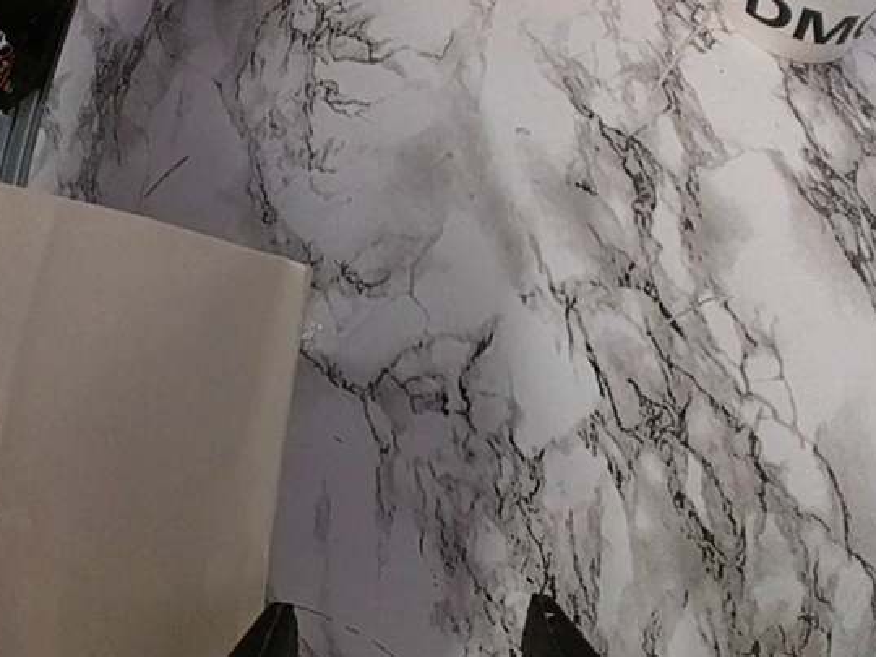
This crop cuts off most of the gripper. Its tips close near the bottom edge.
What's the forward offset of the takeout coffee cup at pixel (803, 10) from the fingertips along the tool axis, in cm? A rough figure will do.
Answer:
11cm more.
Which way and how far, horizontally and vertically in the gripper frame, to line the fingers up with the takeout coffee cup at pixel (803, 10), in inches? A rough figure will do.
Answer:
Shift 5in right and 5in up.
